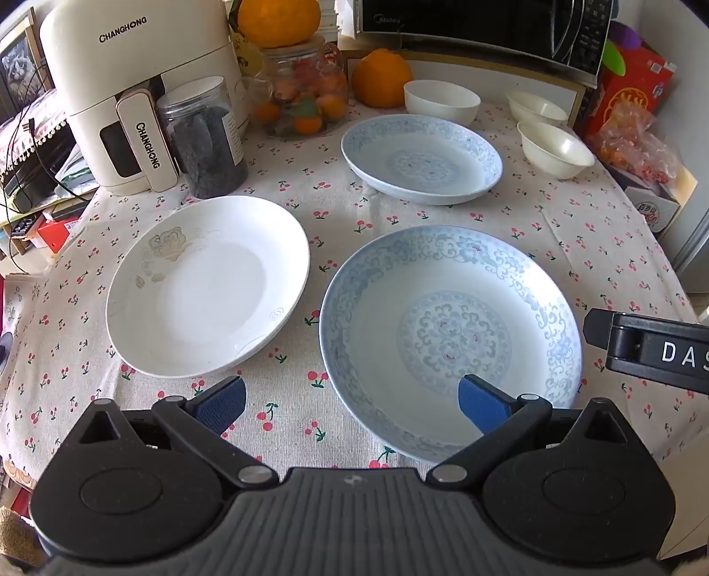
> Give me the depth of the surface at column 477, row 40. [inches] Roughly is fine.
The surface at column 477, row 40 sits about 15 in away.
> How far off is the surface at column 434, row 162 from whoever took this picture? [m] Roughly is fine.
Around 0.35 m.
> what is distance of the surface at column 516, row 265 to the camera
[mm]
Estimated at 233 mm.
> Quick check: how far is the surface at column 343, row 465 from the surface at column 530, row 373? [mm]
The distance is about 138 mm.
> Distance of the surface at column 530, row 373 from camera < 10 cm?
no
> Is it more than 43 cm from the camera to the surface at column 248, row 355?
no
